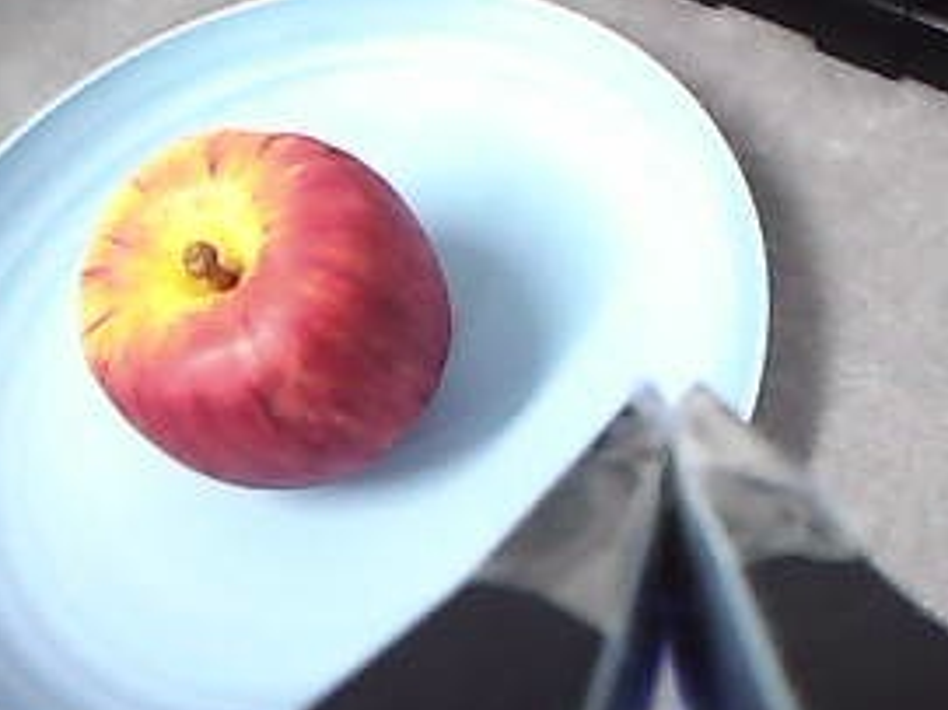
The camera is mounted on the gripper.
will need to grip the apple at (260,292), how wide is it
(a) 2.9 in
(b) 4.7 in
a
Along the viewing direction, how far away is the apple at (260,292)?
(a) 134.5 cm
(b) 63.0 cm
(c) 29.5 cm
c
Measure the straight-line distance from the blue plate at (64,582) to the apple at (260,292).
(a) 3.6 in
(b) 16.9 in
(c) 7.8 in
a
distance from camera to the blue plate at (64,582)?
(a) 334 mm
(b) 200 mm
a
